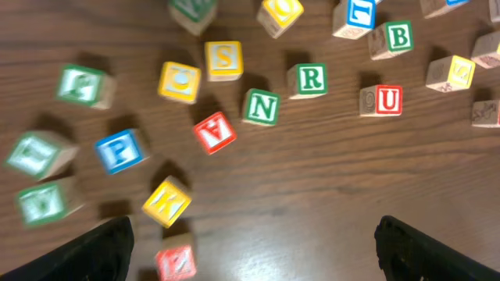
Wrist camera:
Q: If this photo were flipped horizontally, which side of the green-topped cube seen at (87,87) would the yellow-edged cube seen at (223,51) appear on, left or right?
(A) left
(B) right
A: (A)
Q: If the arm carries something sideways from the yellow-topped cube seen at (181,76) to the green-topped cube seen at (87,87), which direction does it move across the picture, left or right?
(A) right
(B) left
A: (B)
